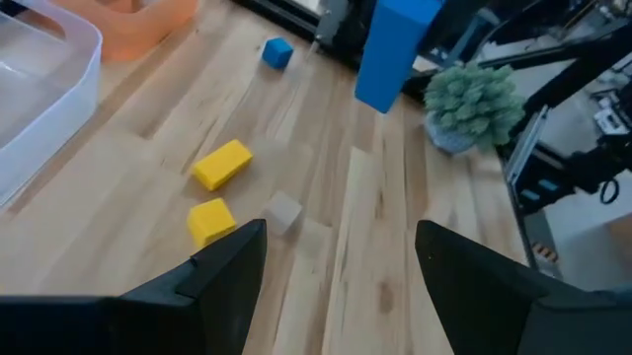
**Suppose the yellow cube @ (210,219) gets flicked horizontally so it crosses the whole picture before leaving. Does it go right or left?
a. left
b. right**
b.

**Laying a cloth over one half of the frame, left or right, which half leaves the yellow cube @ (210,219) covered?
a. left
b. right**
a.

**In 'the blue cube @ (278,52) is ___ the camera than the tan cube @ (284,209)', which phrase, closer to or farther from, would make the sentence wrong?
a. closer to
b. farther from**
a.

